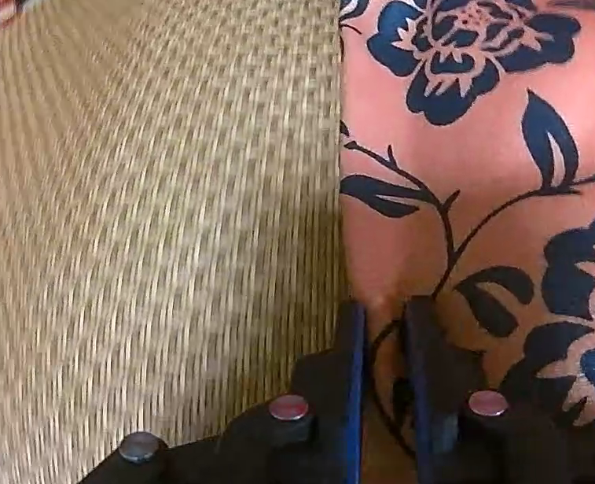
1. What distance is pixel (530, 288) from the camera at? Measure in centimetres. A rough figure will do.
The camera is 11 cm from pixel (530, 288).
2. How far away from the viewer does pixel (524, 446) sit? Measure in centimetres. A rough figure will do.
The camera is 6 cm from pixel (524, 446).
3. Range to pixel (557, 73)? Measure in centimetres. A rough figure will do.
Approximately 12 cm.
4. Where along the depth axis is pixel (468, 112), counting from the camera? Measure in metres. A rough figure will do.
Looks like 0.13 m.
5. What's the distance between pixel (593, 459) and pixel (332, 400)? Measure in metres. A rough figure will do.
approx 0.05 m
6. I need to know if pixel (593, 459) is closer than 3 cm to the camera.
no
